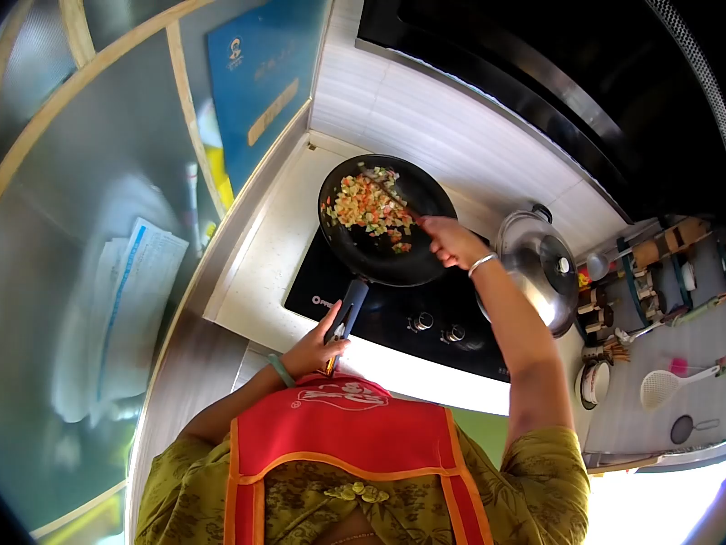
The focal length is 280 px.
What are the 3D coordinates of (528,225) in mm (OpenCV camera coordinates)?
(457, -124, 664)

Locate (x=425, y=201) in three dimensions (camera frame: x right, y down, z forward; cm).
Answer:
(15.4, -17.2, 65.6)

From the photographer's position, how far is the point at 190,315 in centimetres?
45.7

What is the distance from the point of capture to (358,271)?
1.766ft

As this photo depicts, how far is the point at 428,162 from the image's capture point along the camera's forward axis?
77.0 centimetres

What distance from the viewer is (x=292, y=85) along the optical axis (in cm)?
48.8

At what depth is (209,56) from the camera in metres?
0.208

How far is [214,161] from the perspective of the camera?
13.96 inches

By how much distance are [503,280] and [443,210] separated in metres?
0.299

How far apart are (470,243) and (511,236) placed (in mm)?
299

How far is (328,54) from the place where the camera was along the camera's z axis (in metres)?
0.514

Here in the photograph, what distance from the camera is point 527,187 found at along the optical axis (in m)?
0.722

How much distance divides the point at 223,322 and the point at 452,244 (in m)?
0.516

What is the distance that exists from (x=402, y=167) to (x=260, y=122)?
0.381 m

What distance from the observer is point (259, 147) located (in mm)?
488

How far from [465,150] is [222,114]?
24.40 inches

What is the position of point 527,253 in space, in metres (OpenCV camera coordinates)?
(0.394, -0.040, 0.583)
